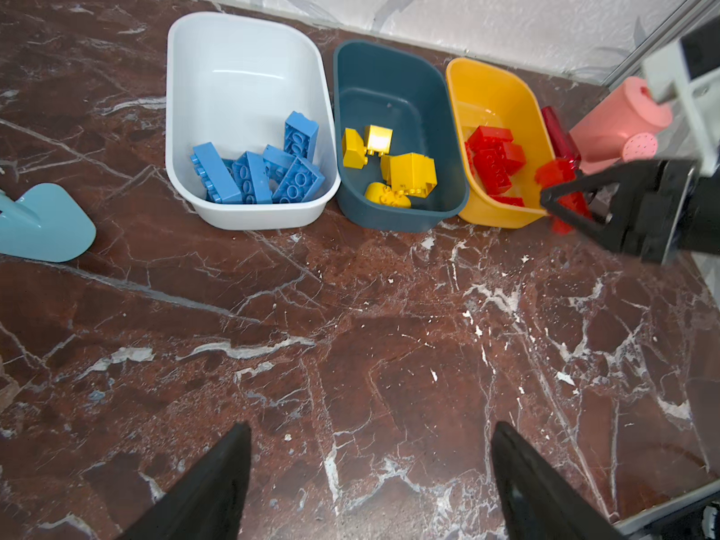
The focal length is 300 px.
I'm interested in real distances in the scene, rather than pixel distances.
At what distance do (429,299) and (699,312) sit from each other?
0.517 m

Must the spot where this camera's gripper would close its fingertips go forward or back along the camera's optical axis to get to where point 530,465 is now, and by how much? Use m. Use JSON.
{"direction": "back", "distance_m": 0.023}

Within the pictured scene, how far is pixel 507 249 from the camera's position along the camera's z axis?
1.424ft

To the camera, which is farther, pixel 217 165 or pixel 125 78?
pixel 125 78

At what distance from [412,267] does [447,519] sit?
0.249 meters

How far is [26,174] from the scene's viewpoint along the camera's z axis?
307 millimetres

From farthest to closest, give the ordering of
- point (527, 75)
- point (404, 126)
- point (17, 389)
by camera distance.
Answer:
point (527, 75), point (404, 126), point (17, 389)

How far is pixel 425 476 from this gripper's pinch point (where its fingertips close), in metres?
0.262

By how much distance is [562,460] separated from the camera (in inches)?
13.62

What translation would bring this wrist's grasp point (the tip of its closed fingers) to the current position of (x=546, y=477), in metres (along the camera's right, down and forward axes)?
(0.040, -0.006, -0.026)

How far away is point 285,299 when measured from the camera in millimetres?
329

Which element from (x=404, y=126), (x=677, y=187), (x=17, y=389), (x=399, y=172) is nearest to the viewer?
(x=677, y=187)

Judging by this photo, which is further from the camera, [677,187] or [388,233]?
[388,233]

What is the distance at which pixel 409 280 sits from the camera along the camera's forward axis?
0.375m

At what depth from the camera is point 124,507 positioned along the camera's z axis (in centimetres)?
24.4

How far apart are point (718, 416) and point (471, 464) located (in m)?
0.429

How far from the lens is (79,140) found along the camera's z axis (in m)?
0.331

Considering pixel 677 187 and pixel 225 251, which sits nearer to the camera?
pixel 677 187

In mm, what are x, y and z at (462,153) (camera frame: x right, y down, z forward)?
(130, -137, 376)

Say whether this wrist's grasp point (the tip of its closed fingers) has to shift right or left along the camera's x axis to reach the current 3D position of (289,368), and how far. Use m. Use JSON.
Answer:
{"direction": "left", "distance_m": 0.073}

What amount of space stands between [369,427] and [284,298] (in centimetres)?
15.2

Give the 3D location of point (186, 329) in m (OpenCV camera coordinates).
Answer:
(-0.165, 0.053, 0.296)

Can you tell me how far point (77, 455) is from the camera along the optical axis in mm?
248

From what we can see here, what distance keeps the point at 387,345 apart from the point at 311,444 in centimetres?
11.9

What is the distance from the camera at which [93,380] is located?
26.6 centimetres

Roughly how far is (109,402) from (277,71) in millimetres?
398

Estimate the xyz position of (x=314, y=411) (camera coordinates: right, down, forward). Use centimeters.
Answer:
(-4.4, 13.0, 29.9)
